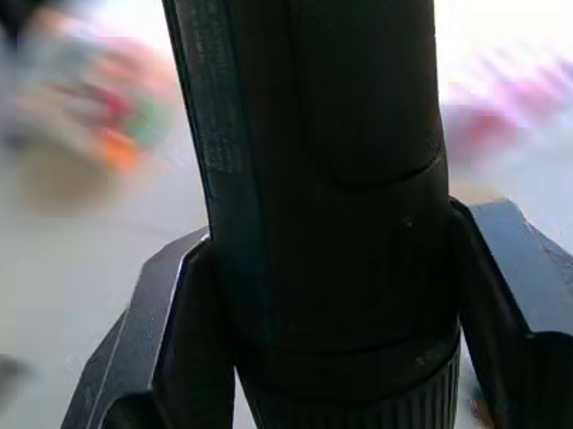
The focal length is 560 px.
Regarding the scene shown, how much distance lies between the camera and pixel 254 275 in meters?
0.076

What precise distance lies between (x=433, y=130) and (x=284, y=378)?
41mm

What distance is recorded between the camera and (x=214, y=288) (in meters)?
0.084

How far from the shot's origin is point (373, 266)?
0.073 m

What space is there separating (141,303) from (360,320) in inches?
1.15

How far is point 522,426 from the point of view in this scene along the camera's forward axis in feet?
0.216

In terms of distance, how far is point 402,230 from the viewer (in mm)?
72

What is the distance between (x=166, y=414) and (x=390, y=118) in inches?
1.67

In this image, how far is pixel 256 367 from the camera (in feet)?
0.275

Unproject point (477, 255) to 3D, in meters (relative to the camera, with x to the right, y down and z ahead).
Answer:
(0.025, 0.005, 0.072)

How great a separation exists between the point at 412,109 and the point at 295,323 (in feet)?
0.106

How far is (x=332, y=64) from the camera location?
0.063 meters

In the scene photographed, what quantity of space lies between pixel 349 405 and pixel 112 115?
593 millimetres

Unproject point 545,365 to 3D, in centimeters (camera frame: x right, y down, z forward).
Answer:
(2.8, 1.7, 6.1)

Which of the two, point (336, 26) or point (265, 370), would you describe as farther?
point (265, 370)

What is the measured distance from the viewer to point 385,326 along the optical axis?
77 mm

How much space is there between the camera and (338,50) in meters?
0.062

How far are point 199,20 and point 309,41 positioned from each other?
0.044 ft

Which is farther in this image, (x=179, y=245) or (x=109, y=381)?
(x=179, y=245)

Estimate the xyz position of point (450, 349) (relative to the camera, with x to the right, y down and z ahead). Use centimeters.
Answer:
(2.4, 2.0, 8.4)
